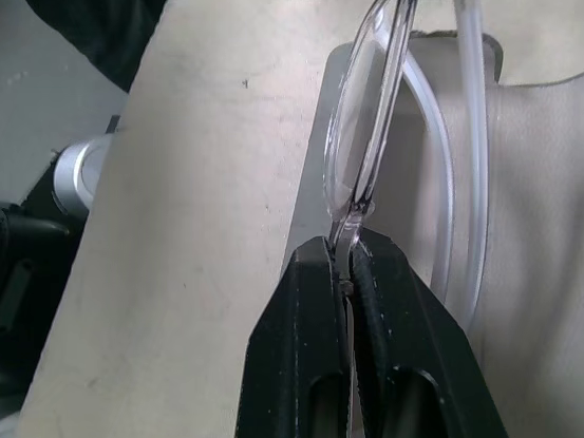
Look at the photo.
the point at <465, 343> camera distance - 65mm
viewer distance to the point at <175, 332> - 143mm
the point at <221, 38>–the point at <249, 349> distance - 163mm
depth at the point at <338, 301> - 70mm
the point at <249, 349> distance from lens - 65mm
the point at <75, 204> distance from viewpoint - 336mm
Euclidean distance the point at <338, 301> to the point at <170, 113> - 142mm
